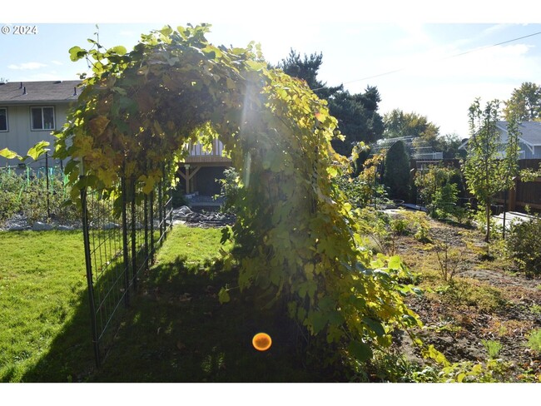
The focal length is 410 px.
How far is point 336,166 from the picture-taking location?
10.6 feet

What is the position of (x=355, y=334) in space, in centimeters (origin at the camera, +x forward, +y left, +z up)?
(282, -58, -90)

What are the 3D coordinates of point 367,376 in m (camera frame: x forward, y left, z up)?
(2.90, -0.68, -1.22)

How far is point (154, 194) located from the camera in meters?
6.12

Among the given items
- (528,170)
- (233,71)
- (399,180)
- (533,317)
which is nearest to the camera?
(233,71)

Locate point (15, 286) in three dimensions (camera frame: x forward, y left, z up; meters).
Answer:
(5.11, 3.15, -1.03)

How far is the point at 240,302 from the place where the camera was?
15.0 ft

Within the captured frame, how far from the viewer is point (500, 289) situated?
5.31 meters

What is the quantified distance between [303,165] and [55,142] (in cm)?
157

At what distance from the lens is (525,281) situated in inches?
224

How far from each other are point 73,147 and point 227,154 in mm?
1695

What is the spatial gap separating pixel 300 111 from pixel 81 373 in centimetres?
254

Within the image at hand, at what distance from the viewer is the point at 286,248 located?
2709 millimetres

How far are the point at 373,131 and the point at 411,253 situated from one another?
22276mm

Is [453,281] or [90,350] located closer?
[90,350]

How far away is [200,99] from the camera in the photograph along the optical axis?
9.71 feet

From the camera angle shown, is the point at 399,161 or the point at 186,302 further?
the point at 399,161

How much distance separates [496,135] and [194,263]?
7.04m

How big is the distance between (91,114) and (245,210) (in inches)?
61.3

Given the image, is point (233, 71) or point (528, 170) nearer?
point (233, 71)

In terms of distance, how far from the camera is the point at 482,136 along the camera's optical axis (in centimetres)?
895

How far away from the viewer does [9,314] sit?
4223mm

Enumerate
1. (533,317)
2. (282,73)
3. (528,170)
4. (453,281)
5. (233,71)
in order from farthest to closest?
(528,170), (453,281), (533,317), (282,73), (233,71)
